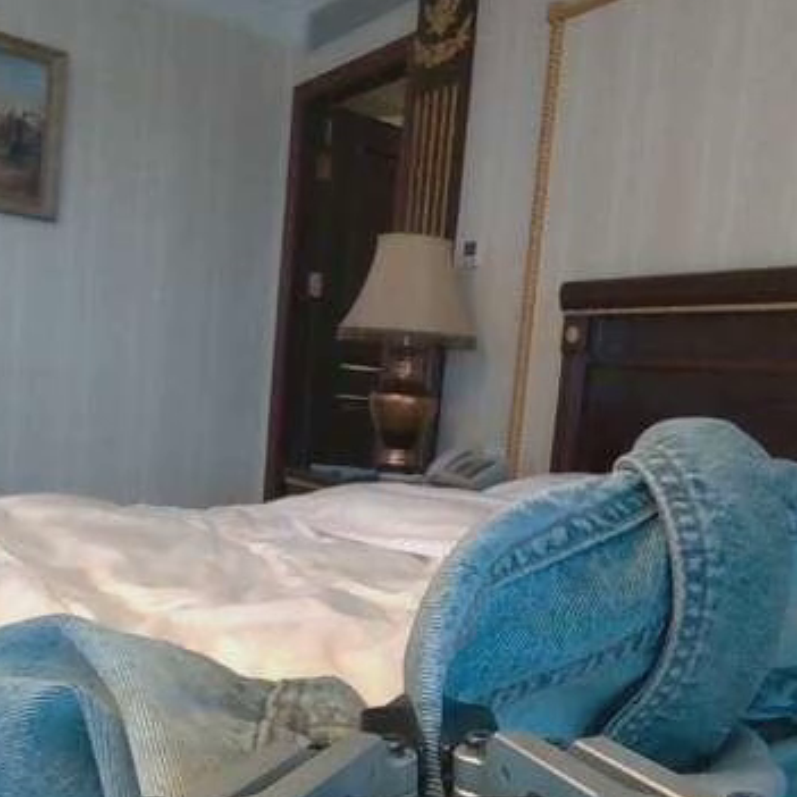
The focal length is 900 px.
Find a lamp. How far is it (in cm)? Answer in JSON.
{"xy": [409, 305], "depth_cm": 263.8}
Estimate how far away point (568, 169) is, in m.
2.557
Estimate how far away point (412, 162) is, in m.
3.103
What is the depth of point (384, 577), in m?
1.128
